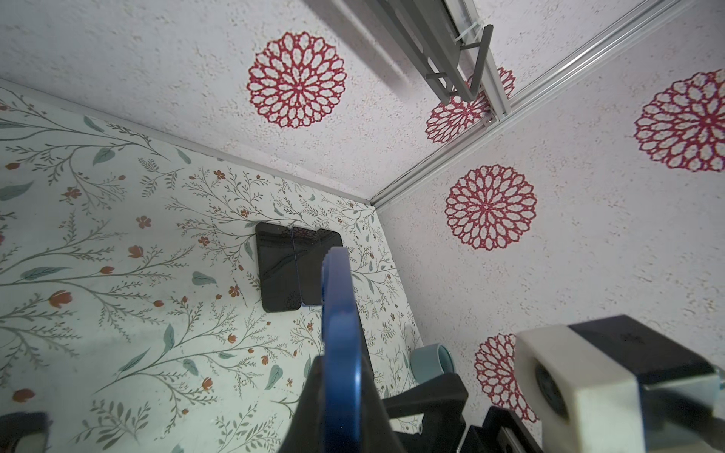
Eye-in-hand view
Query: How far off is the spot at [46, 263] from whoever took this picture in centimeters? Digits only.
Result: 24
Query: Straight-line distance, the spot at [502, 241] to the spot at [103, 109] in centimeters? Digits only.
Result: 81
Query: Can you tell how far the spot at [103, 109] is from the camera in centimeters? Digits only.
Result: 37
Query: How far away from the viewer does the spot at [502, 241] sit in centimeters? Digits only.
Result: 62
